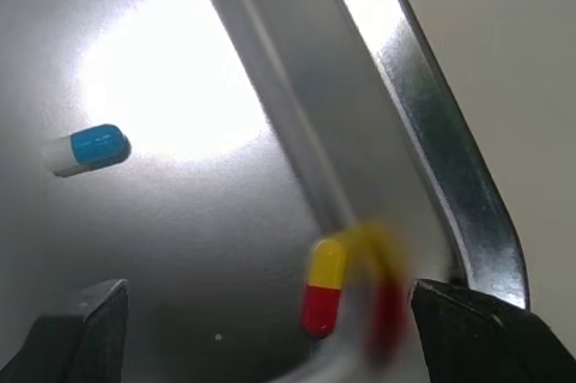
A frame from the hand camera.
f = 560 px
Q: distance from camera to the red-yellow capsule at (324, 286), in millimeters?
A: approximately 122 millimeters
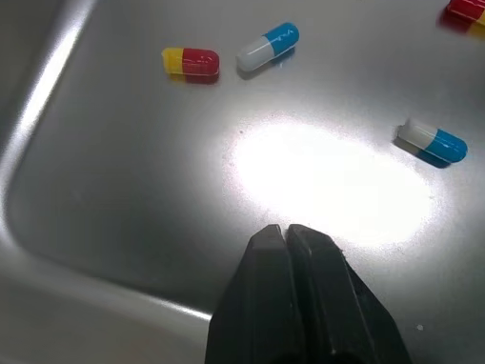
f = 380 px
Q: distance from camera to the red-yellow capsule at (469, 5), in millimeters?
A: approximately 118 millimeters
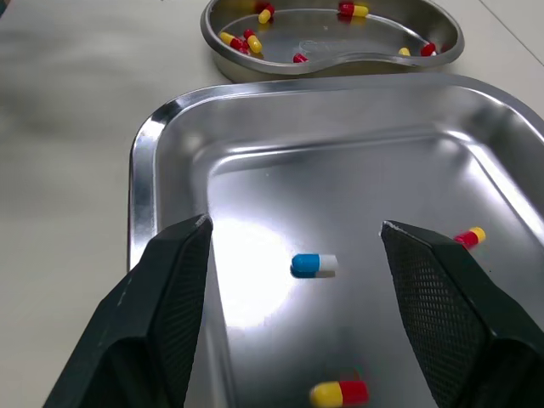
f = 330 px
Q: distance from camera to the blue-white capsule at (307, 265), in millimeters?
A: approximately 144 millimeters
